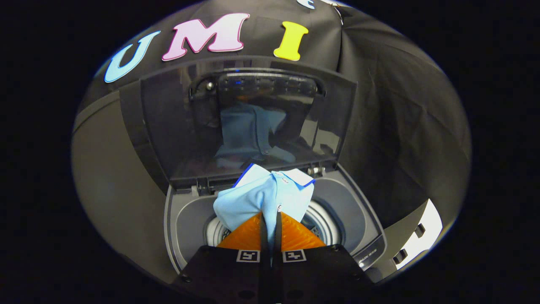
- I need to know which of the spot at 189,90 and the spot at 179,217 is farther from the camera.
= spot at 179,217
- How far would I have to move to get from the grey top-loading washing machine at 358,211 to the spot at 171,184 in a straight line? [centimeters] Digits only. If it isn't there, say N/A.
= 35.9
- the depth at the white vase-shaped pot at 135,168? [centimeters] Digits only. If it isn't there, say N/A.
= N/A
